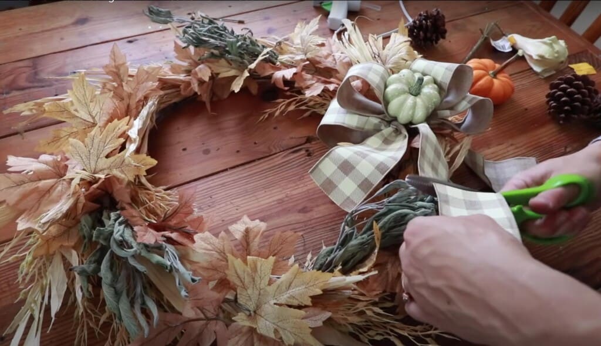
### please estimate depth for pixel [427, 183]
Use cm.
That's 67.0 centimeters.

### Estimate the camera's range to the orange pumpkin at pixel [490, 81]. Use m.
About 0.848 meters from the camera.

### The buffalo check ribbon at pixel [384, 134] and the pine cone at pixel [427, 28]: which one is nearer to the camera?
The buffalo check ribbon sits closer.

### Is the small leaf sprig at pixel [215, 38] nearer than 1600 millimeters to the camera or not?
Yes

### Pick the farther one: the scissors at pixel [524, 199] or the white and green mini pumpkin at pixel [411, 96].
The white and green mini pumpkin is the more distant one.

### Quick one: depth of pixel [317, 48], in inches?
Somewhere near 33.3 inches.

